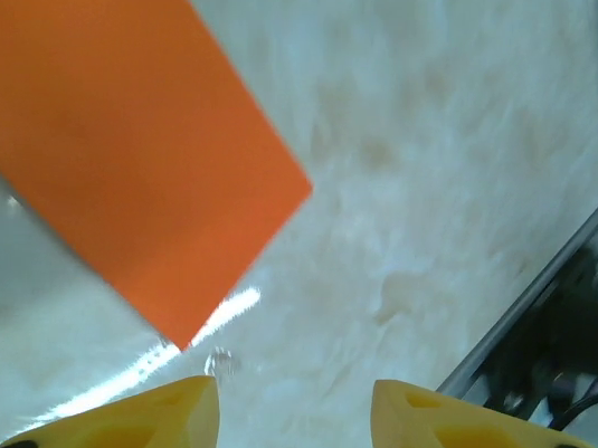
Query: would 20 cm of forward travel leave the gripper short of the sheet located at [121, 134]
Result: nope
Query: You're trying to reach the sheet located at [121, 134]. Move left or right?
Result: left
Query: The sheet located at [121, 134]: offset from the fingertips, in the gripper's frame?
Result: left 6.2 cm / up 3.7 cm / forward 8.5 cm
